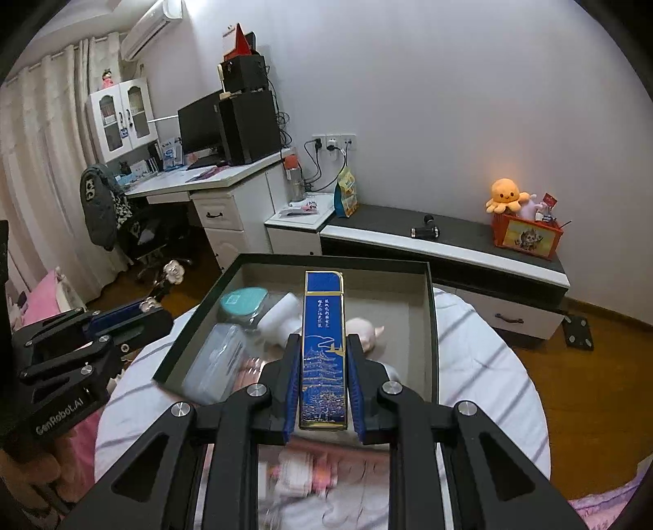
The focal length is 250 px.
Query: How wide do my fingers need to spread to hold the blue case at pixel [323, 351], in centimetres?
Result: 1.9 centimetres.
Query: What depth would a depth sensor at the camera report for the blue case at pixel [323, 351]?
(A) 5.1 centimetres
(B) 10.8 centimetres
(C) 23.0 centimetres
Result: (B) 10.8 centimetres
